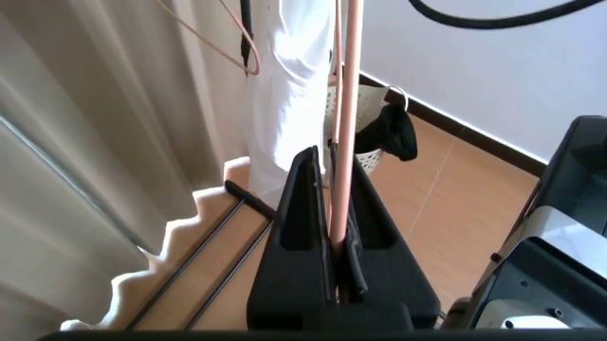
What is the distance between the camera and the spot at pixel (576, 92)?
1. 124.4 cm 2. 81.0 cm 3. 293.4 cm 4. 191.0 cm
1
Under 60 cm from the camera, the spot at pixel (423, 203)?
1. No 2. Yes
1
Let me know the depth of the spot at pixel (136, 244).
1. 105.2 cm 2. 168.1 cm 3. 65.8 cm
1
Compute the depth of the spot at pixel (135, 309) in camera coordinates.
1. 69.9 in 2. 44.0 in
2
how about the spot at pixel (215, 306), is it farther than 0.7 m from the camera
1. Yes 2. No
1
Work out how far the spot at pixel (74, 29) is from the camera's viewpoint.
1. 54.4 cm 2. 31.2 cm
1
